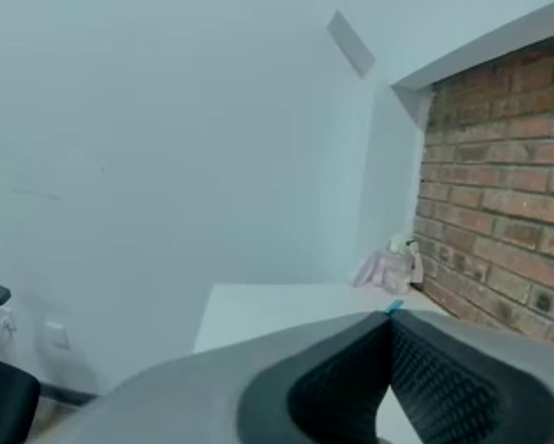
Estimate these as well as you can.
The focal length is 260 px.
Judging from the image, how far is the table at 270,304 from the surface at 265,104? In cm, please. Round it. Digits only.
61
Quick one: depth of the surface at 546,213? In cm, please. Round it. Digits only.
31
How far off is the surface at 390,28 from the surface at 404,267? In cm, please. Round it. Digits only.
79
Can you estimate how far the surface at 546,213 is from the surface at 281,165? In cm, please. Round it. Digits only.
77
What's the 3D distance the surface at 328,90 to the surface at 463,93? In cm, please. Round it. Digits only.
47
Give the depth of the surface at 463,93 relative to the camera. In cm, please. Round it. Digits only.
55
